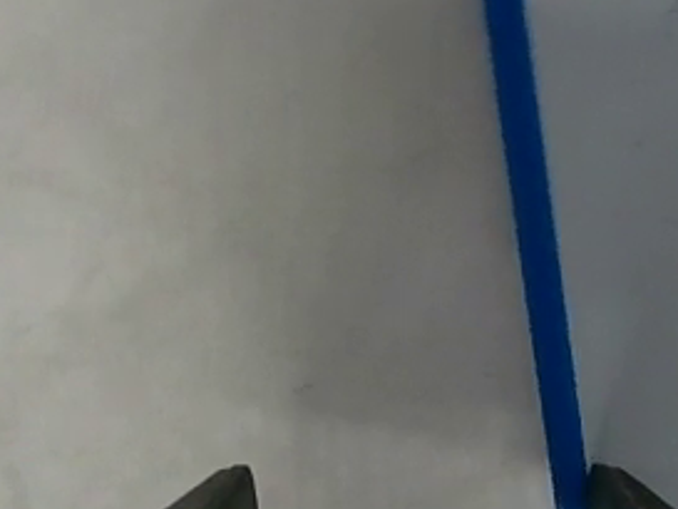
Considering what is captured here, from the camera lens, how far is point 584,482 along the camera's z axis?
0.515 ft

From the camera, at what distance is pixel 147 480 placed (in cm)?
18.3

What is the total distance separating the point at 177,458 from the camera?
0.590 ft

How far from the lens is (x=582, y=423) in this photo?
0.155m

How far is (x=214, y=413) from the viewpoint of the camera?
176 millimetres
